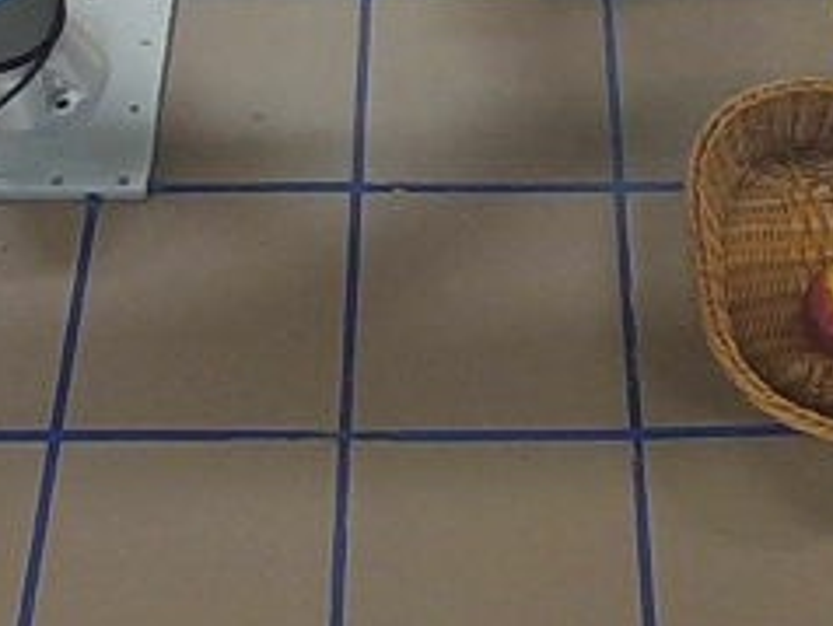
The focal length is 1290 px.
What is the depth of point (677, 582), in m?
1.00
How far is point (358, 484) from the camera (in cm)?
104.2
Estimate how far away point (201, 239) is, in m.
1.15
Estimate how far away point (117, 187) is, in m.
1.18
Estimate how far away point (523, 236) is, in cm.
115.4
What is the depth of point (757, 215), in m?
1.14
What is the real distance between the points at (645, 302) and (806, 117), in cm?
23.2
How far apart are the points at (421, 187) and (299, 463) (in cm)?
28.2
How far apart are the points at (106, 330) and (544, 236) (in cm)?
39.0
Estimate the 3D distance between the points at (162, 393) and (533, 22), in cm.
50.4
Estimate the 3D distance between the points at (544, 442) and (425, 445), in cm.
9.8
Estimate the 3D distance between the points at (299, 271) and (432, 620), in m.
0.33
